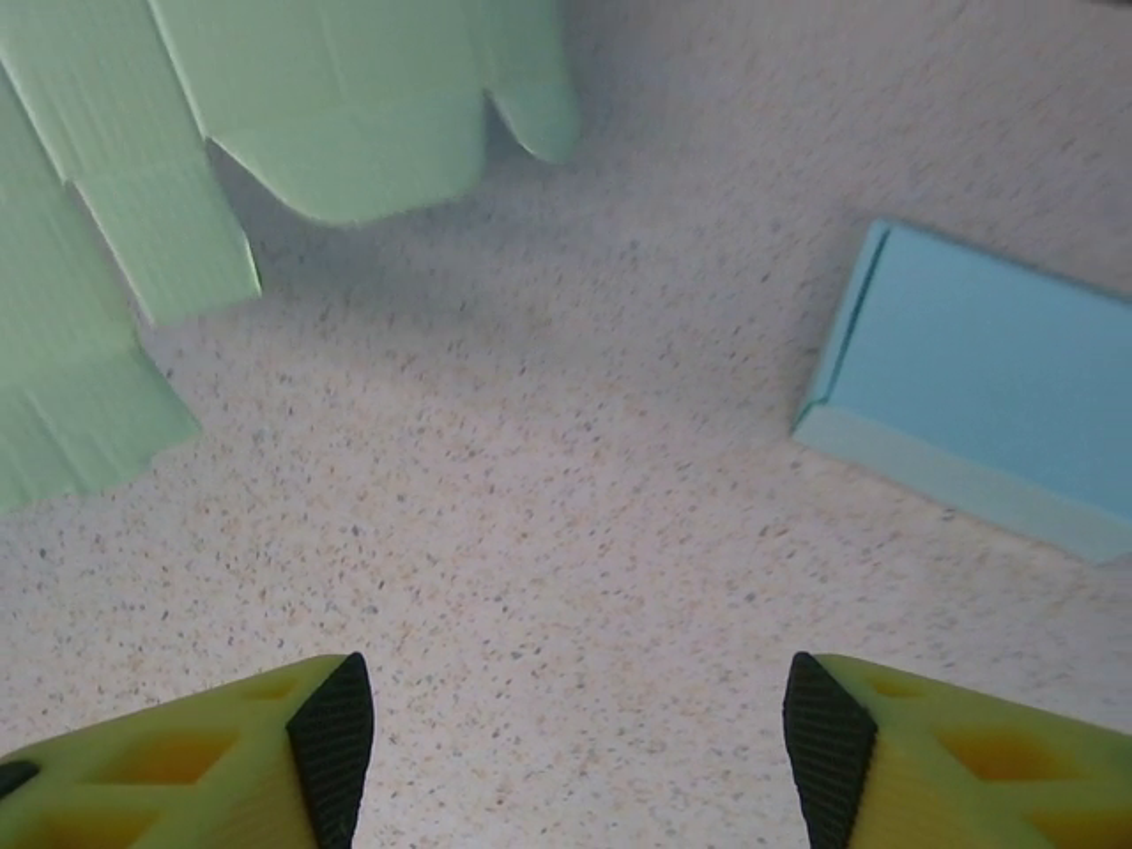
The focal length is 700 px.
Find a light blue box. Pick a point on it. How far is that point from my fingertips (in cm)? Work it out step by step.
Where the fingertips would meet: pixel (578, 688), depth ≈ 9.3 cm
Light blue box: pixel (973, 379), depth ≈ 30.1 cm
Ahead = object depth - fingertip depth = 30.1 - 9.3 = 20.8 cm
Right of the fingertips ≈ 17.6 cm
Down from the fingertips ≈ -5.8 cm
Total distance = sqrt(ahead^2 + right^2 + down^2) = sqrt(20.8^2 + 17.6^2 + (-5.8)^2) = 27.9 cm
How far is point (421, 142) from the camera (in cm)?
22.3
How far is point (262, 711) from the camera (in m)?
0.073
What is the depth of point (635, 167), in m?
0.391
